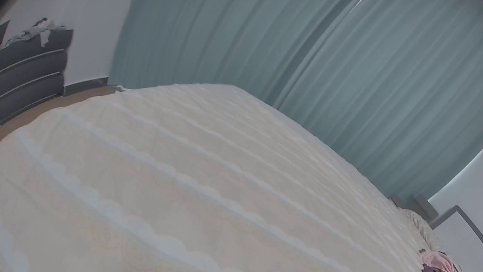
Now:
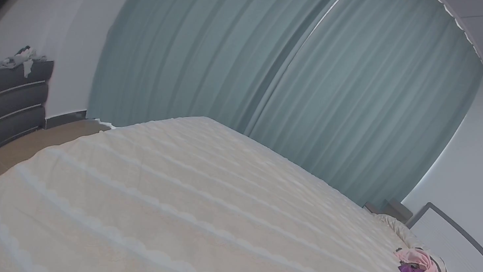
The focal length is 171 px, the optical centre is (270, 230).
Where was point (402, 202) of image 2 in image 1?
[429, 200]
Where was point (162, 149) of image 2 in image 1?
[184, 112]
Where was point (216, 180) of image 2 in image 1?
[245, 151]
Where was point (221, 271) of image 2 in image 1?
[249, 268]
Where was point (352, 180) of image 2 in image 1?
[382, 169]
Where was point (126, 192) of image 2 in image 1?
[136, 157]
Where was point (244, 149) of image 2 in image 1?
[274, 122]
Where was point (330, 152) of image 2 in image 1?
[362, 136]
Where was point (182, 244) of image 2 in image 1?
[201, 229]
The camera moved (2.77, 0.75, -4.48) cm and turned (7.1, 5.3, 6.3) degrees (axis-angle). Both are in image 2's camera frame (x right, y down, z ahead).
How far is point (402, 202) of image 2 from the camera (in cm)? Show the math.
Same point in image 1: (429, 200)
Lens distortion: too large to triangulate
Estimated depth ≈ 164.9 cm
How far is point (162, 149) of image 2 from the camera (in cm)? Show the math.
Same point in image 1: (184, 112)
Lens distortion: too large to triangulate
Estimated depth ≈ 32.7 cm
